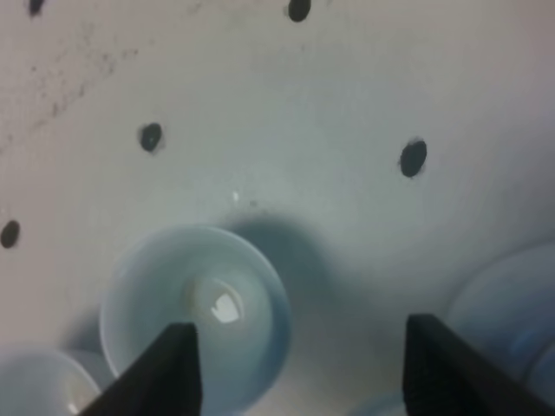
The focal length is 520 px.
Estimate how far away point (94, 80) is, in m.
0.20
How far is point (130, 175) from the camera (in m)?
0.20
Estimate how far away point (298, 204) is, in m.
0.19
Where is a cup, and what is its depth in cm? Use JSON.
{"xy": [199, 275], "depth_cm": 18.1}
